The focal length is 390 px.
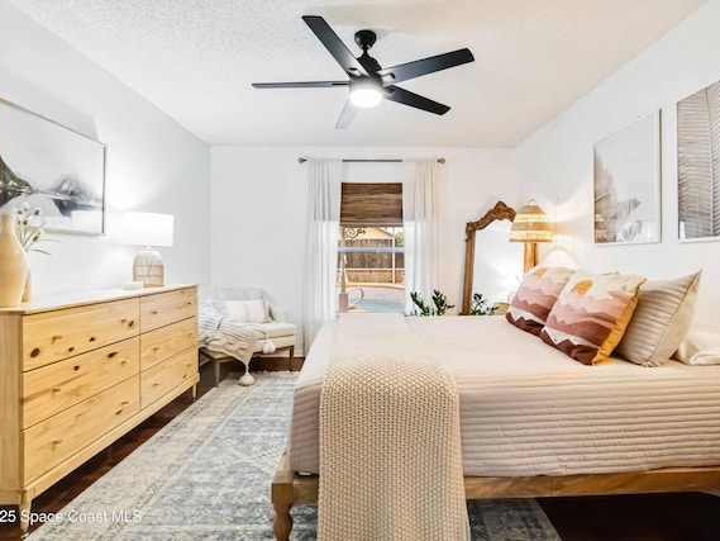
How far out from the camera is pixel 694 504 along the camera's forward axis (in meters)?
1.79

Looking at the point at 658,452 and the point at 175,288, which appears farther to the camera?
the point at 175,288

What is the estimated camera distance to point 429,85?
2.90 metres

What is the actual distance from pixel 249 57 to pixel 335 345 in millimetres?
1890

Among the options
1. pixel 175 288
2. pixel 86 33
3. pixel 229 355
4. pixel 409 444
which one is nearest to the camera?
pixel 409 444

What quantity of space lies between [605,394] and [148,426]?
9.05ft

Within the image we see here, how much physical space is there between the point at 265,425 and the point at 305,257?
2.15 meters

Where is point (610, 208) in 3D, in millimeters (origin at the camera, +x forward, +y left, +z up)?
(2699, -1756, 435)

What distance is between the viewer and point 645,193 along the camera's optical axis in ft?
7.66

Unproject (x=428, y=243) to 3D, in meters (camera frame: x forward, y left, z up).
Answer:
(4.47, -0.78, 0.30)

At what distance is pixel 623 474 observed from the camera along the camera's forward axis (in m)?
1.44

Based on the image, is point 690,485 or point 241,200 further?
point 241,200

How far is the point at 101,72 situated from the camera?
2740 mm

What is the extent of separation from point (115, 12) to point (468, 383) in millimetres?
2497

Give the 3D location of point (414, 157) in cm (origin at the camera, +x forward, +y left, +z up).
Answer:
(450, -63, 129)

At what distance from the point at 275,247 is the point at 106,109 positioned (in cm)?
214

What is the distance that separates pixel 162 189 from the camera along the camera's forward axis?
3560 millimetres

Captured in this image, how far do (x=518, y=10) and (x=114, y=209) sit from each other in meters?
2.89

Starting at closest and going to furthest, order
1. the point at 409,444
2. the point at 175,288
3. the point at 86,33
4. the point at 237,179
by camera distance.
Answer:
the point at 409,444, the point at 86,33, the point at 175,288, the point at 237,179

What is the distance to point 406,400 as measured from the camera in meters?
1.36

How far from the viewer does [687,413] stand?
143 cm

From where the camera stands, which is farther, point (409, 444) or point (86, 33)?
point (86, 33)

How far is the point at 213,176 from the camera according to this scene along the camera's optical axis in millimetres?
4598
